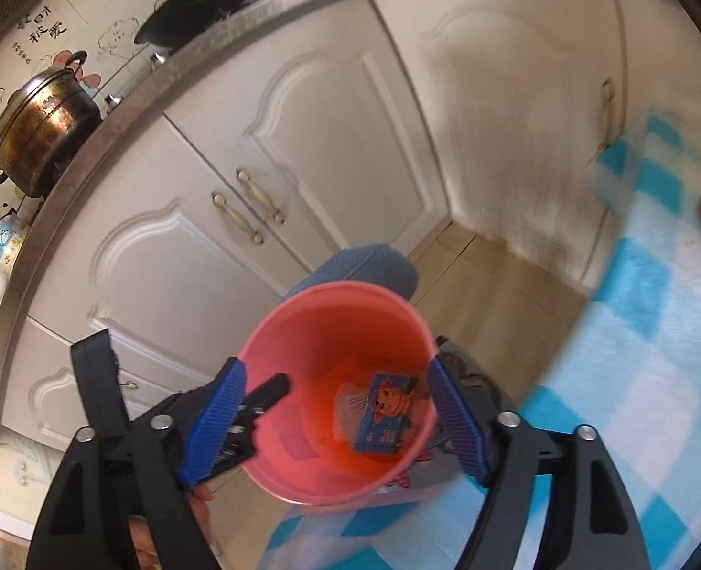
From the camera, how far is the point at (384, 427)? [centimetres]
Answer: 38.3 cm
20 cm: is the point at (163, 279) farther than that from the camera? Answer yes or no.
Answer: yes
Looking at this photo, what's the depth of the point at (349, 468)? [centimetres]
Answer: 34.5 cm
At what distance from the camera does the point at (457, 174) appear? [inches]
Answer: 25.6 in
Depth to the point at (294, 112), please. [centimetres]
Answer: 41.4 cm
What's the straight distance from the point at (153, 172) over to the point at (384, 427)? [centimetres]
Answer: 49.6 cm
